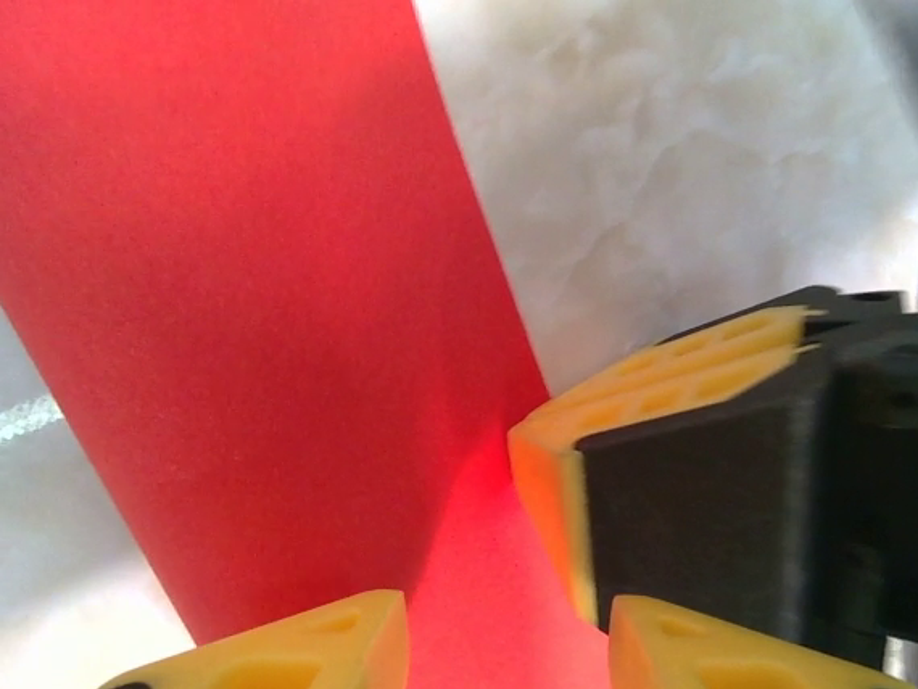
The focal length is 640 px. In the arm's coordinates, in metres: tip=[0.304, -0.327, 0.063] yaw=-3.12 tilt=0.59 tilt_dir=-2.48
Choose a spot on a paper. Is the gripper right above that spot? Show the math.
Paper: pixel (242, 242)
Going straight down, the gripper lands at: (407, 531)
Offset right in the image ≈ -0.030 m
Offset up in the image ≈ 0.058 m
Image right, in the arm's axes = (cos(yaw), sin(yaw)) = (cos(-3.12), sin(-3.12)) = (-1.000, -0.022)
Image up, in the arm's axes = (-sin(yaw), cos(yaw)) = (0.022, -1.000)
Move = offset right × image right + offset up × image up = -0.030 × (-1.000, -0.022) + 0.058 × (0.022, -1.000) = (0.031, -0.057) m
Goal = tip + move = (0.304, -0.327) + (0.031, -0.057) = (0.335, -0.384) m
Length of the move = √(0.031² + (-0.057)²) = 0.065 m
Lined up (within 0.02 m)? 0.065 ≥ 0.02, so no
